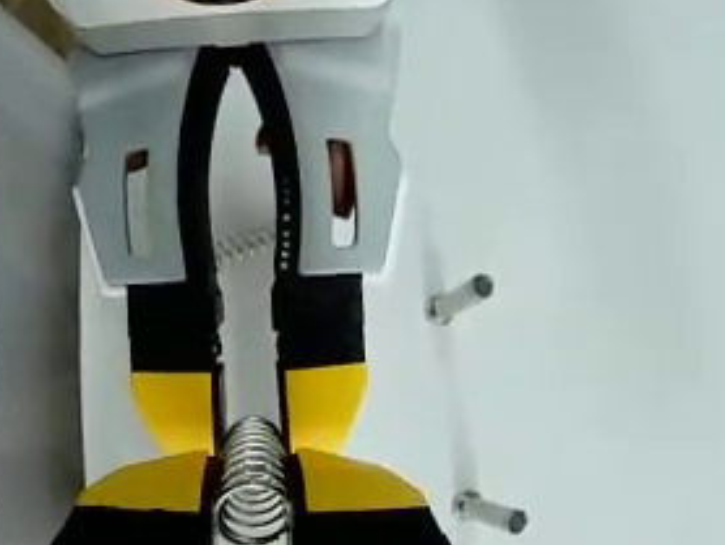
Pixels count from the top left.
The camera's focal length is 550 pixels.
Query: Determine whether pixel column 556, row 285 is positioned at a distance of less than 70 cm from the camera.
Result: yes
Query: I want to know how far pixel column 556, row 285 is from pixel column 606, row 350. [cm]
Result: 5.3 cm
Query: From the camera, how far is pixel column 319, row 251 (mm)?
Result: 135 mm
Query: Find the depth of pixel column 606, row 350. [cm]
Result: 31.8 cm
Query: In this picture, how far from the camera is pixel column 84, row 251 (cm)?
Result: 27.2 cm
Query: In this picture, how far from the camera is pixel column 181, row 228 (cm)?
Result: 12.7 cm
